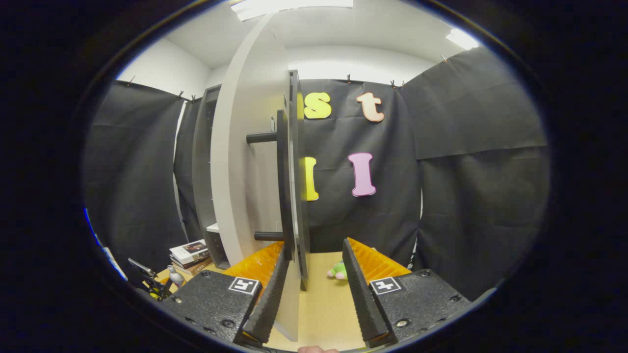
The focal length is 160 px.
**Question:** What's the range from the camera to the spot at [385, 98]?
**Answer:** 96.8 centimeters

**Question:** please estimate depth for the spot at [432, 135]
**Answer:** 75.6 centimeters

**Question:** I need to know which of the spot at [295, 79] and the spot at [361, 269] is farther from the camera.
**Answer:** the spot at [295, 79]

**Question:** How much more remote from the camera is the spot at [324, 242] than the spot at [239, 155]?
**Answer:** 90.5 centimeters

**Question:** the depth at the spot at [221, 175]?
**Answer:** 9.6 centimeters

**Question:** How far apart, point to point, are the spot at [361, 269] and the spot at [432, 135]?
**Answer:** 105.1 centimeters

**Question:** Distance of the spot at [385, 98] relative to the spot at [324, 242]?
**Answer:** 129.7 centimeters

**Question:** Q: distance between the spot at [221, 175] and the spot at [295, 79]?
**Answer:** 53.6 centimeters

